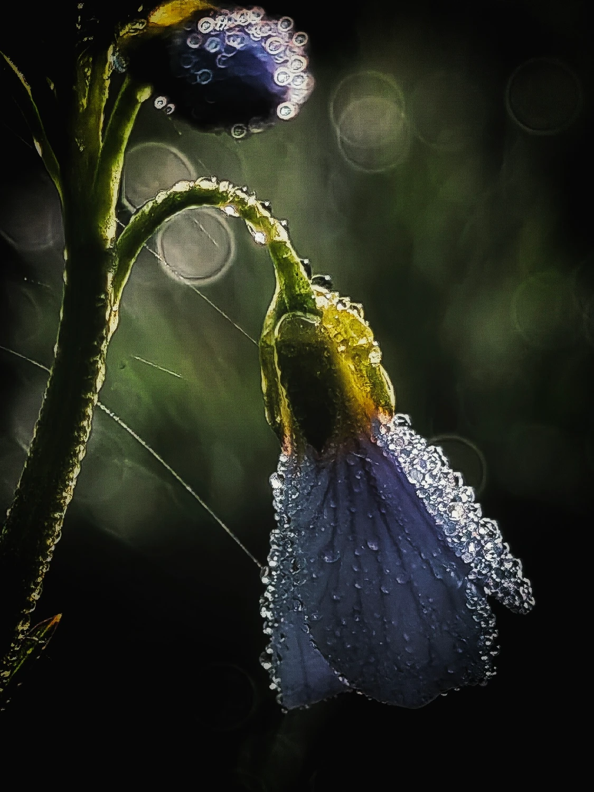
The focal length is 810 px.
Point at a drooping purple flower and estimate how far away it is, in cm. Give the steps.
Location: (372, 535)
Opposite edges: (315, 288), (413, 706)
Apparent size = √((413 − 315)² + (706 − 288)²) = 429 px
Physical size ≈ 1.3 cm
Distance = focal length × physical size / apparent size = 810 × 1.3 / 429 = 2.5 cm
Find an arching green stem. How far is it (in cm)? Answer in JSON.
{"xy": [238, 207], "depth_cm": 2.4}
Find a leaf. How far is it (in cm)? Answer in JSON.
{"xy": [35, 642], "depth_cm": 2.4}
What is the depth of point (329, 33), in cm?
3.6
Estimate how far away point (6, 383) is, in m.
0.034
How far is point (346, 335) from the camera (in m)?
0.025
